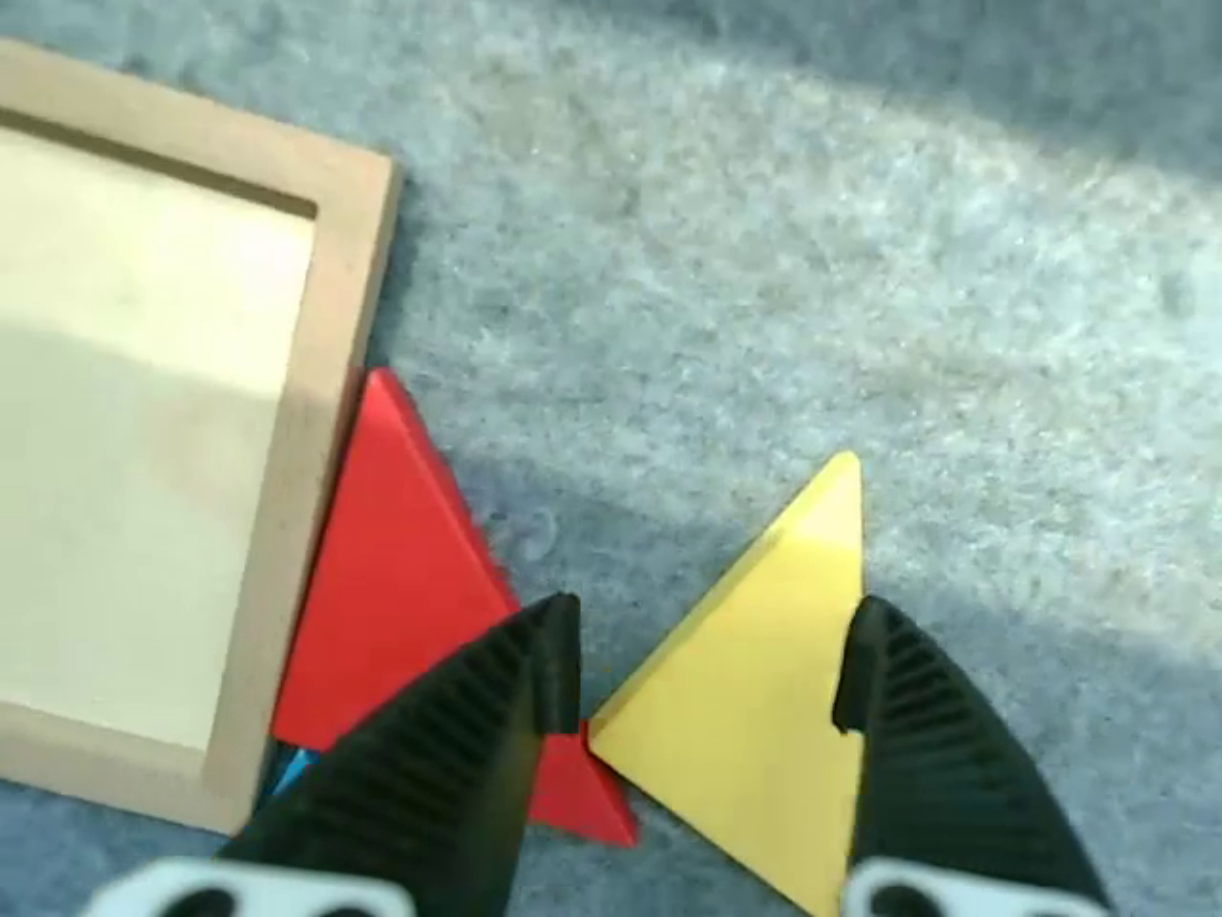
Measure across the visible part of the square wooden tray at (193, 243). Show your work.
Physical size ≈ 12.0 cm
Opposite edges: (48, 788), (204, 100)
Size in pixels = √((204 - 48)² + (788 - 100)²) = 705 px
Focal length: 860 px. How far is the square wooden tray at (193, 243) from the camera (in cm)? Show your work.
Distance from the camera = focal length · physical size / size in pixels = 860 · 12.0 / 705 = 14.6 cm
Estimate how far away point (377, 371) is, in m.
0.137
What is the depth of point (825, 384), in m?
0.146
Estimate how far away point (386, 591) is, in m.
0.144
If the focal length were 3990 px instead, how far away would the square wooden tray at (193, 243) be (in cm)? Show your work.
Distance from the camera = focal length · physical size / size in pixels = 3990 · 12.0 / 705 = 67.9 cm
